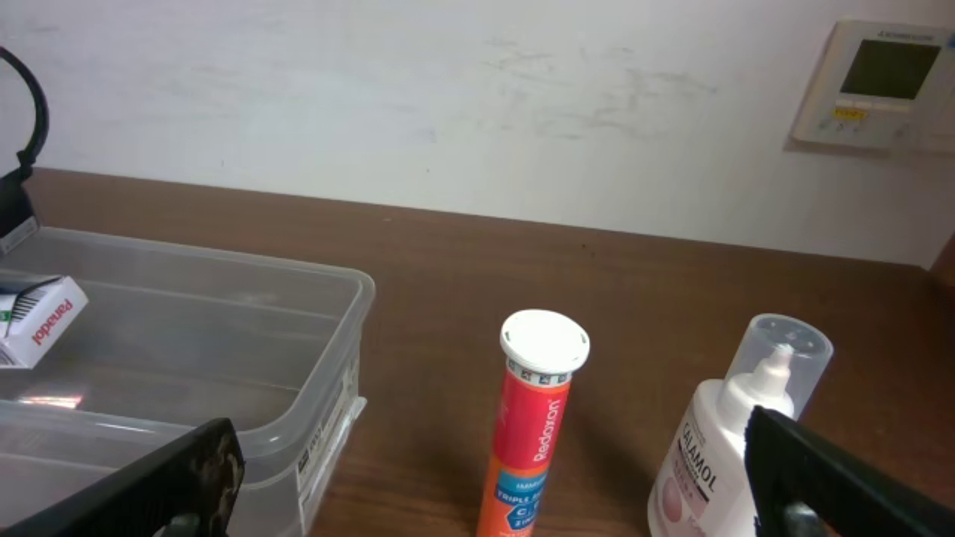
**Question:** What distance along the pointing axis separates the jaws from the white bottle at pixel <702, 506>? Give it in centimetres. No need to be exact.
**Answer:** The white bottle at pixel <702, 506> is 8 cm ahead.

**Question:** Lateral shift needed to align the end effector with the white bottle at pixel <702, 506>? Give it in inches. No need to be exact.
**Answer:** Maybe 4 in to the right.

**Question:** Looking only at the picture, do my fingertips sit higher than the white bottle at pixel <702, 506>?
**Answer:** Yes.

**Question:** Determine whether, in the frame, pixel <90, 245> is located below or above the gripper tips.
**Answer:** Pixel <90, 245> appears above the gripper tips in the frame.

